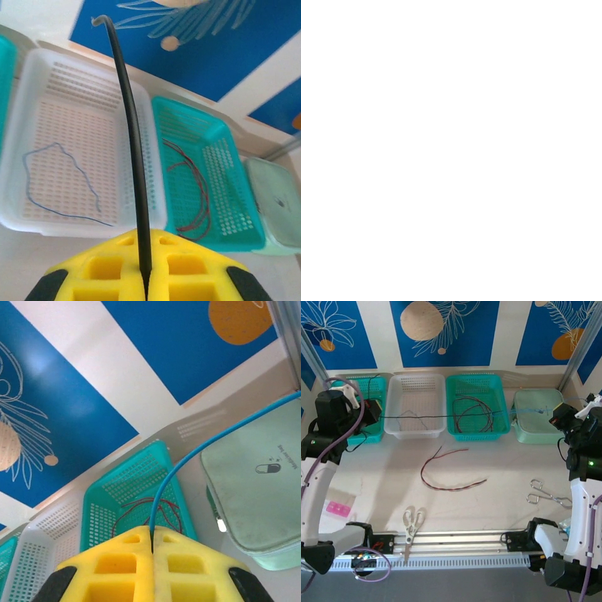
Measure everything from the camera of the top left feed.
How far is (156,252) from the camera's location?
0.237ft

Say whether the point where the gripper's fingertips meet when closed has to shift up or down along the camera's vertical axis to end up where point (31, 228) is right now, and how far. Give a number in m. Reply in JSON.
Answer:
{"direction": "down", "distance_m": 0.064}

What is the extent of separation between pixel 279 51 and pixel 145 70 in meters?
0.308

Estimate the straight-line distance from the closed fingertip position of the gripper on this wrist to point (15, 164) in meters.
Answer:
0.346

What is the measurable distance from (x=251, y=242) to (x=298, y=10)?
483 mm

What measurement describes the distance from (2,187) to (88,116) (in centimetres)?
29.6

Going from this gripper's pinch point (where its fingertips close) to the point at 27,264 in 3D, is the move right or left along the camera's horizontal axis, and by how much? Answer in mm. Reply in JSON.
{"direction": "left", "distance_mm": 188}

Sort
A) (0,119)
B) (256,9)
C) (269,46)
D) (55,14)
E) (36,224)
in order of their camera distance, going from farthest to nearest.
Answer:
(269,46), (256,9), (55,14), (0,119), (36,224)

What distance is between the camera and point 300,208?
0.728 meters

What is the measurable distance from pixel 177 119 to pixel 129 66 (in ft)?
0.612

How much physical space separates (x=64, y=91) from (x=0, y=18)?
0.560 feet

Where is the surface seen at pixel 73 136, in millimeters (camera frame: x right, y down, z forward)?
(-165, -30, 524)

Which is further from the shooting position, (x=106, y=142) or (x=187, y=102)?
(x=187, y=102)

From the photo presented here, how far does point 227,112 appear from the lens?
2.403 feet

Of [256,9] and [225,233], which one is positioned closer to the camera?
[256,9]

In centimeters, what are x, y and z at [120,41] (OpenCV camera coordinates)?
(-6.1, -22.5, 50.2)

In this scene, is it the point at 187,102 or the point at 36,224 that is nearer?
the point at 36,224

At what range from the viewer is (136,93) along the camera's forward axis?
57.2 cm

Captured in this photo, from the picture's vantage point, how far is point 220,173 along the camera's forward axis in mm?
669

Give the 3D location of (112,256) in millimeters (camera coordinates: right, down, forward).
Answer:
(-11, 31, 71)

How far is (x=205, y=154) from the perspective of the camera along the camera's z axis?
2.374 ft

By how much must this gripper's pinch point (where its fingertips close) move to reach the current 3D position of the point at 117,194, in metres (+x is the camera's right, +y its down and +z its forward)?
(-0.067, 0.057, 0.418)

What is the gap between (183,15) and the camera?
0.470 meters

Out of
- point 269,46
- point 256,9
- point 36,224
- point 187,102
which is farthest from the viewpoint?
point 187,102

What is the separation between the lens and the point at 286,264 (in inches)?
27.82

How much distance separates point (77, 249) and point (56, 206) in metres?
0.082

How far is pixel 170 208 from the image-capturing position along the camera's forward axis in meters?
0.443
